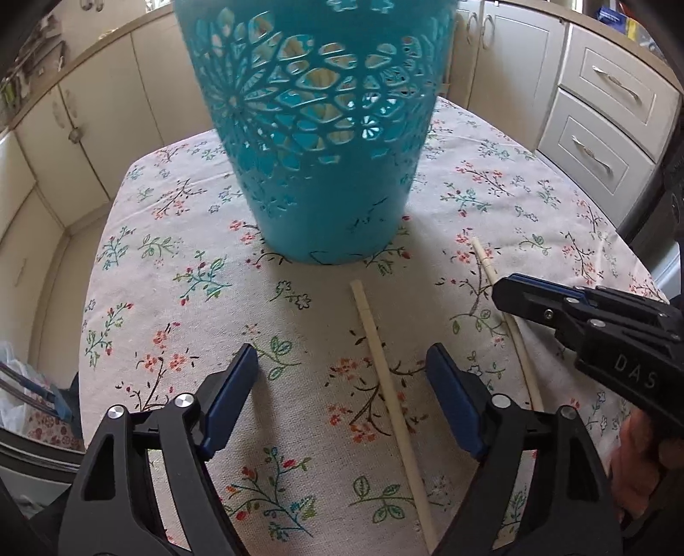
- Does the surface at column 322, row 207 appear deeper in the image than the flowered tablecloth located at column 170, row 265? Yes or no?
- No
- Does the surface at column 257, row 78 appear deeper in the image than the surface at column 515, row 86? Yes or no?
- No
- Does the surface at column 225, row 409 appear deeper in the image than the surface at column 282, row 215? Yes or no?
- No
- Does the surface at column 419, row 92 appear deeper in the image than the surface at column 360, row 196? Yes or no?
- No
